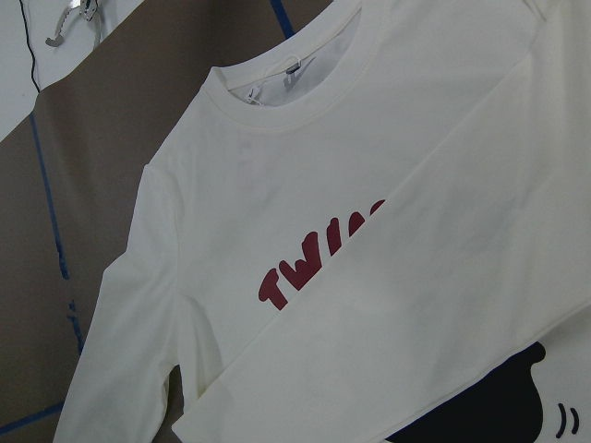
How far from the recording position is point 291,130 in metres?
0.394

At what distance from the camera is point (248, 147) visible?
41.6 cm

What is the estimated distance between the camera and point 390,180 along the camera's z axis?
1.130 feet

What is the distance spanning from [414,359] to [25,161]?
58.8 cm

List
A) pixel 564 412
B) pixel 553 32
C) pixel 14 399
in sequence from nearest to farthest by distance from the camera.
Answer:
pixel 564 412
pixel 553 32
pixel 14 399

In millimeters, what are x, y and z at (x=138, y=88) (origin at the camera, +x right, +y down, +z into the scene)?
(-186, -155, 502)

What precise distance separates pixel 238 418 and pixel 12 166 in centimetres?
50.4

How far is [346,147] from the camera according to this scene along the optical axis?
365mm

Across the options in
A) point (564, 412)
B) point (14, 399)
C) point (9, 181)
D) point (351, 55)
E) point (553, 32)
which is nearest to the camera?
point (564, 412)

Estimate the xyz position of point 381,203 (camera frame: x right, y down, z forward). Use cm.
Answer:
(6.9, -1.4, 34.7)

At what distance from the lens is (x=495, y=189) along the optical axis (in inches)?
11.99

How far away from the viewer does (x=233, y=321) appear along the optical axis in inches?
16.14

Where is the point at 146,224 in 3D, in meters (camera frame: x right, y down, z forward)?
(-0.168, 0.005, 0.477)

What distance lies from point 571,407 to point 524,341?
0.047 m

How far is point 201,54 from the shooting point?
0.456m

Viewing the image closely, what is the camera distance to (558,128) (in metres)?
0.289

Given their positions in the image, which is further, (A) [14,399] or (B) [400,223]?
(A) [14,399]

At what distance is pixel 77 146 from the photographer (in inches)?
21.70

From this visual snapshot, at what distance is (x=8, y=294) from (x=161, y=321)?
30.6 centimetres

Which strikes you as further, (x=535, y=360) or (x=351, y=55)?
(x=351, y=55)

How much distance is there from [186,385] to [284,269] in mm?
157

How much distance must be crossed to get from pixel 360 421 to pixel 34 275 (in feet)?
1.572

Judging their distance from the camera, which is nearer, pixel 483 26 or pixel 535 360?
pixel 535 360
